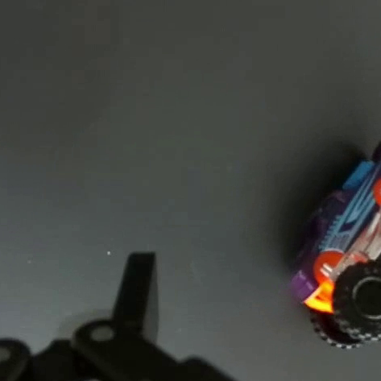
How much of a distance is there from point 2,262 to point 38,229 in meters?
0.015

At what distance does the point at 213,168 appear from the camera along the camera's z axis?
0.217 meters

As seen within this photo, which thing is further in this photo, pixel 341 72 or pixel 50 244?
pixel 341 72

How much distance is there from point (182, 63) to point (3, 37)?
0.059 m

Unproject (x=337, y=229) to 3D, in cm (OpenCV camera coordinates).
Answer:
(5.3, 1.4, 21.4)

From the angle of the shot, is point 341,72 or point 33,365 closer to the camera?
point 33,365

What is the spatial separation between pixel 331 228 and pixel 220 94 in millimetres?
63

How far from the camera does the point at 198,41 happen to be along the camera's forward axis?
20.9 centimetres

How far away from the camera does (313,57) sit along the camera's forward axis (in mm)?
231

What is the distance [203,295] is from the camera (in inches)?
8.71

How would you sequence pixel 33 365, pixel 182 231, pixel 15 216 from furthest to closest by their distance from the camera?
pixel 182 231
pixel 15 216
pixel 33 365

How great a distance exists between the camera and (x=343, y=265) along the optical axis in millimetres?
211

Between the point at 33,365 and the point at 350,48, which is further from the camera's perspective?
the point at 350,48

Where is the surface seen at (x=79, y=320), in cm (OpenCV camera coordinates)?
(-3.8, 4.5, 20.1)

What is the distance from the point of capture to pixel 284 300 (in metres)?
0.239

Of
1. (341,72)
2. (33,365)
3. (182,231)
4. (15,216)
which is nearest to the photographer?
(33,365)

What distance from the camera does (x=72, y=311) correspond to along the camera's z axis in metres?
0.199

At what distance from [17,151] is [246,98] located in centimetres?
8.5

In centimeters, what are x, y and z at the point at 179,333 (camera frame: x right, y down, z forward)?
(-0.4, 5.4, 21.9)

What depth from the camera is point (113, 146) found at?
0.199 metres

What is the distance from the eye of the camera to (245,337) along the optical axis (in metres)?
0.232

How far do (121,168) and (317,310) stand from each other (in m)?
0.093

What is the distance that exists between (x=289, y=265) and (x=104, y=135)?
93 millimetres
